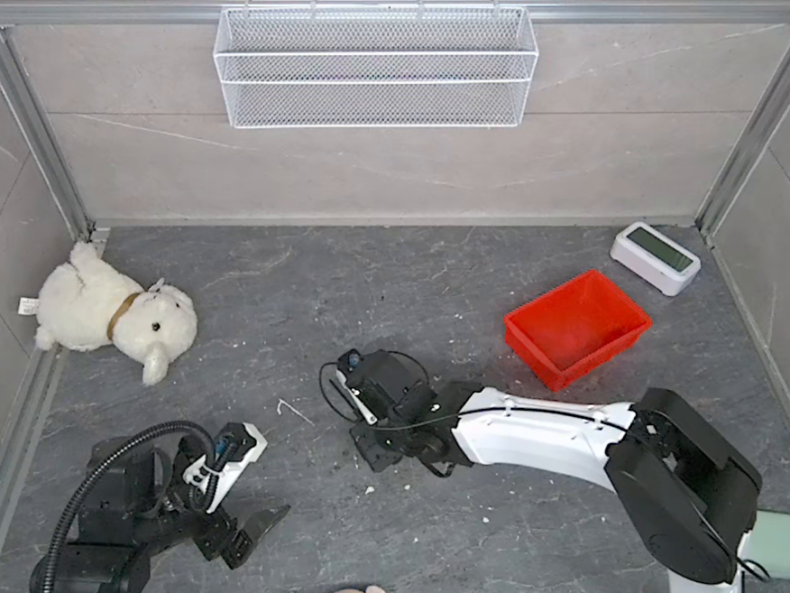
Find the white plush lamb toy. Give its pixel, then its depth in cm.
(82, 304), 100.1 cm
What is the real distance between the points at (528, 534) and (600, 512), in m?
0.10
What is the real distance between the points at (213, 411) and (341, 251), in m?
0.37
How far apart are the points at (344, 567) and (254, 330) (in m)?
0.41
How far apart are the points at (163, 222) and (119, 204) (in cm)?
8.6
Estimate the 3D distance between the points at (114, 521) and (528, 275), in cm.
79.7
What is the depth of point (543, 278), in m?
1.16
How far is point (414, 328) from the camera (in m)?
1.09
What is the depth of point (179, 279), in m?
1.15
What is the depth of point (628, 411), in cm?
54.0
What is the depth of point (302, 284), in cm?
114.3
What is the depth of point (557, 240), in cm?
121.6
